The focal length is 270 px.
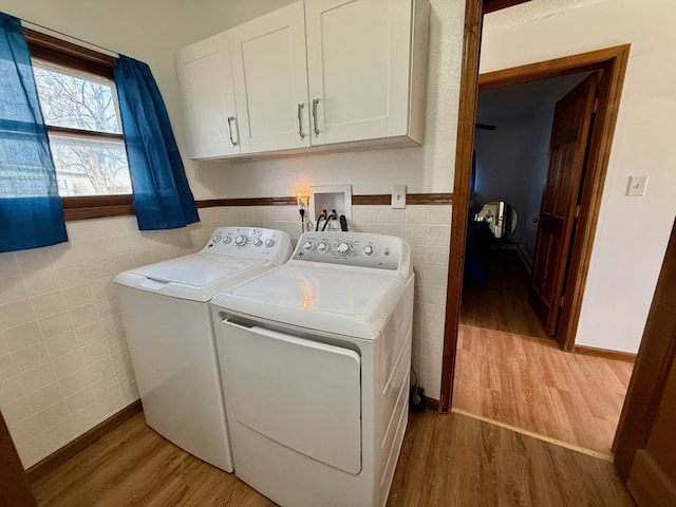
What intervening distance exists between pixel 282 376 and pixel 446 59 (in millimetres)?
1506

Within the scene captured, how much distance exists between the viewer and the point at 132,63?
56.8 inches

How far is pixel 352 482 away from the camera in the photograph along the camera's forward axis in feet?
3.13

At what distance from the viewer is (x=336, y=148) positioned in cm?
148

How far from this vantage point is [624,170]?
1.77 meters

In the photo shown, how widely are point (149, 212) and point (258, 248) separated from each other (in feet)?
2.09

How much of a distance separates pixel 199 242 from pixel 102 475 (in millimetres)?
1315

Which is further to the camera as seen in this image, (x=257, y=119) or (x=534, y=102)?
(x=534, y=102)

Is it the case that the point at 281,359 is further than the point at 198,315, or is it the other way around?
the point at 198,315

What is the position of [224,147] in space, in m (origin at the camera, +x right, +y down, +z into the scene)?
(-0.66, -0.62, 1.60)

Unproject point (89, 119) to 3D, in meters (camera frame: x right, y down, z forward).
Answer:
(-1.28, -0.69, 1.41)

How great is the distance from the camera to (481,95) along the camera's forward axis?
360 centimetres

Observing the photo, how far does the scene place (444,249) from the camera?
142 cm

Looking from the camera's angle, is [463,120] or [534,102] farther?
[534,102]

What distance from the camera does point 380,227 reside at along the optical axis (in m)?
1.56

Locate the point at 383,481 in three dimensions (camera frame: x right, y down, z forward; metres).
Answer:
(0.18, 0.90, 1.08)

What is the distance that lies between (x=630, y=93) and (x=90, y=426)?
3.68m

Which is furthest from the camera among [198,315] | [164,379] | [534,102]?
[534,102]

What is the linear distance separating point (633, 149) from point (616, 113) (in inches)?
9.9

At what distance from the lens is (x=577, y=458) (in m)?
1.32

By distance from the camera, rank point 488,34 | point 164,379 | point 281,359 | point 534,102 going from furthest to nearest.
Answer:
point 534,102, point 488,34, point 164,379, point 281,359

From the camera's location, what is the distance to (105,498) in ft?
4.03

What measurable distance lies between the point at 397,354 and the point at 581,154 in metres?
2.05
